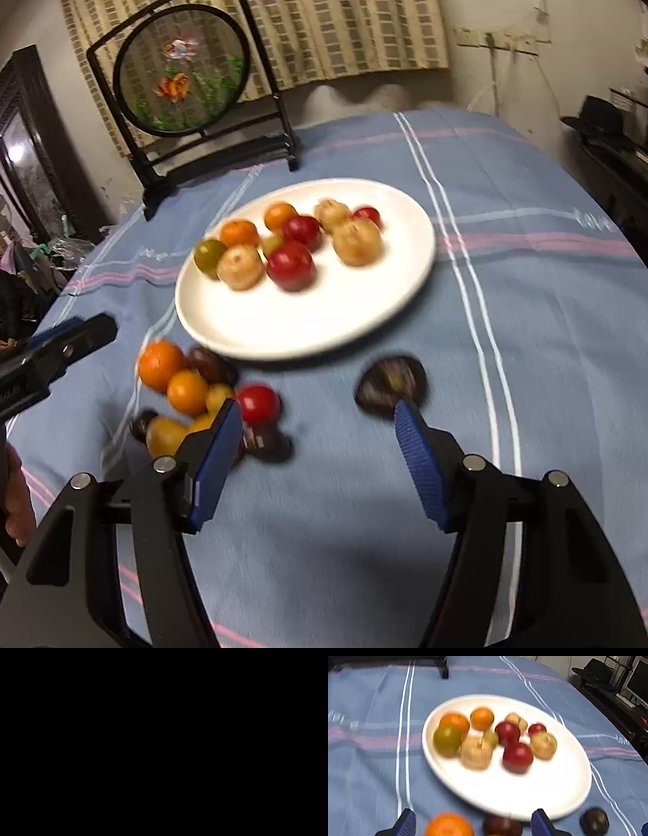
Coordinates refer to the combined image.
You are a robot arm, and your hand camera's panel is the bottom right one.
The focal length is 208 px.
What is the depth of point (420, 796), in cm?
23.6
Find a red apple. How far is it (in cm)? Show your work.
Position in the image: (517, 756)
Opposite edges: (513, 772), (523, 742)
Span in pixels = sqrt((523 - 513)^2 + (772 - 742)^2) = 32 px
Physical span: about 4.2 cm
Depth = focal length * physical span / span in pixels = 208 * 4.2 / 32 = 27.3 cm
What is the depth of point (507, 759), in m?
0.270
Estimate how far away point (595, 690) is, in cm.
112.7
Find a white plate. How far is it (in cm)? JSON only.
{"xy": [557, 793], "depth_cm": 27.0}
